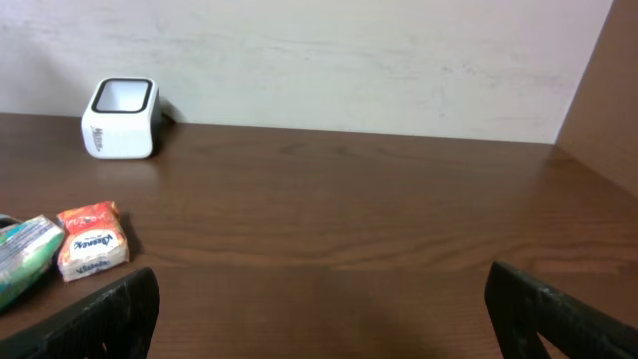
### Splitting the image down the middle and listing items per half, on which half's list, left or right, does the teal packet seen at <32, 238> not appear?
right

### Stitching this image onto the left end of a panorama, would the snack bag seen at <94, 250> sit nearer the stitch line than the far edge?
no

